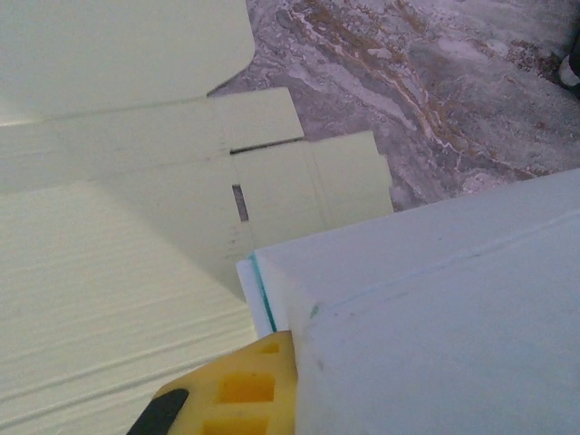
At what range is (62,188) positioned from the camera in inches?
7.03

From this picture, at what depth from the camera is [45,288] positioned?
0.166 metres

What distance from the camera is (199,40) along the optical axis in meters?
0.213

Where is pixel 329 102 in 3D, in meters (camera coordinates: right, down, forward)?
(0.021, -0.071, 0.218)

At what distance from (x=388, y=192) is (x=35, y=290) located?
0.188 meters

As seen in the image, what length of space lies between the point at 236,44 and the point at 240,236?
4.71 inches

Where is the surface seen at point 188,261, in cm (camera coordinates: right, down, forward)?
(-5.4, 2.2, 18.0)

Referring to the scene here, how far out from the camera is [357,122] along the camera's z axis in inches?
8.58

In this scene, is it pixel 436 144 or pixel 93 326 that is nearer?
pixel 93 326

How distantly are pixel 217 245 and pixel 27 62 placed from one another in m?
0.145

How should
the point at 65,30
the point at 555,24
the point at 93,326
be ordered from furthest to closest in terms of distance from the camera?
the point at 555,24 → the point at 65,30 → the point at 93,326

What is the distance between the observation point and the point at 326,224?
7.80 inches

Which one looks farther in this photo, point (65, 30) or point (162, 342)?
point (65, 30)

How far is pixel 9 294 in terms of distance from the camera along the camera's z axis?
0.162m

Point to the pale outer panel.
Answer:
(435, 309)

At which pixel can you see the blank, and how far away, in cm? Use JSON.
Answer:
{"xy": [119, 181], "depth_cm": 18.4}

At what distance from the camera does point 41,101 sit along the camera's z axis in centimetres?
18.8

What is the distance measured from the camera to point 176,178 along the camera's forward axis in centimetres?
19.0

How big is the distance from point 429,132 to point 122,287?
19.8cm
